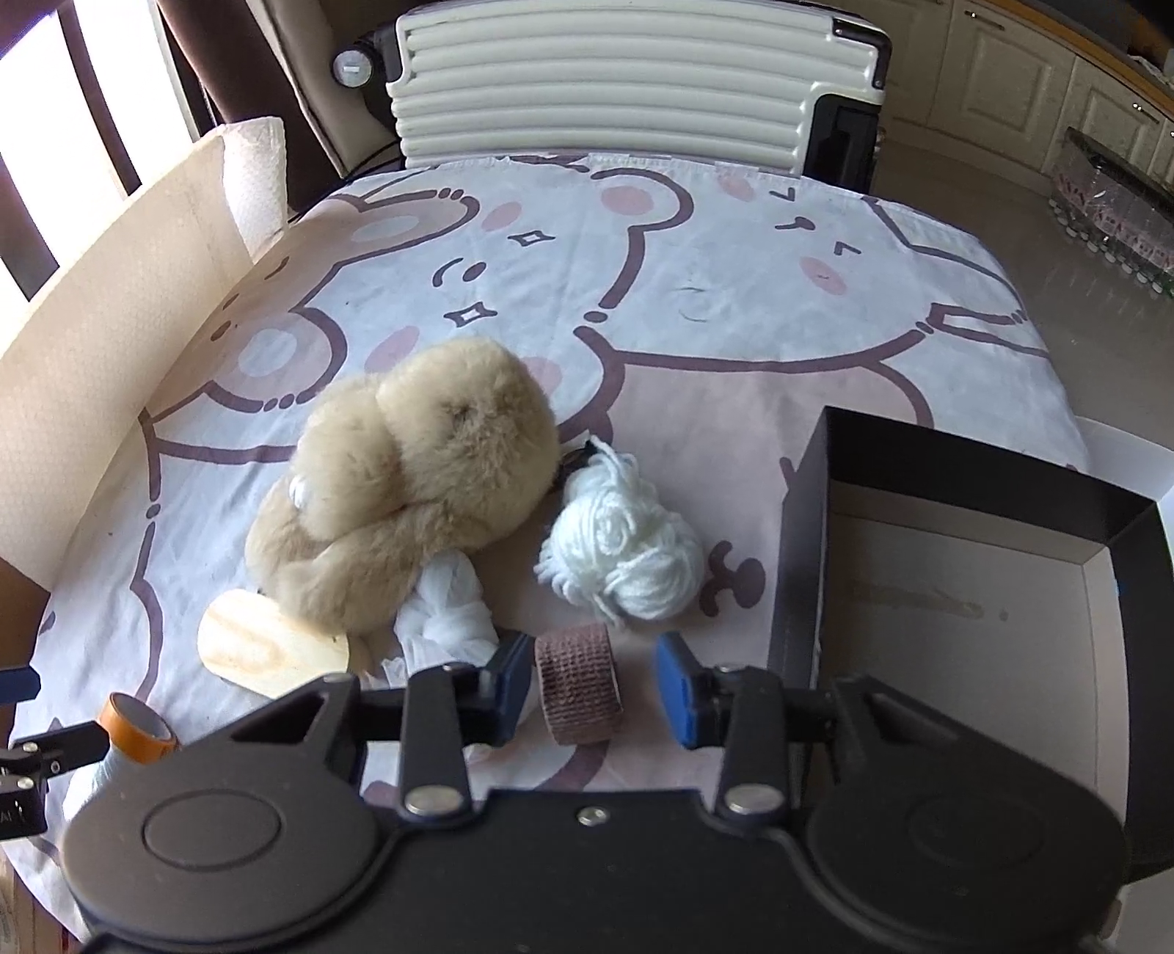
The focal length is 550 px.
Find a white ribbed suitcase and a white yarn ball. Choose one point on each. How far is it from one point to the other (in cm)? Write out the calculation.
White ribbed suitcase: pixel (731, 81), depth ≈ 36.5 cm
White yarn ball: pixel (617, 555), depth ≈ 19.4 cm
Offset across the image ≈ 41.2 cm
Depth offset = 36.5 − 19.4 = 17.1 cm
Straight-line distance = √(offset across the image² + depth offset²) = √(41.2² + 17.1²) = 44.6 cm
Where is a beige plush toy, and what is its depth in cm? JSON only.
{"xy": [413, 461], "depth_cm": 19.5}
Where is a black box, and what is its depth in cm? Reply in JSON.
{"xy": [1004, 588], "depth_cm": 21.8}
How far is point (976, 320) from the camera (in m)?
0.328
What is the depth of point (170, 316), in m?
0.352
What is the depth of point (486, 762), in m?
0.197
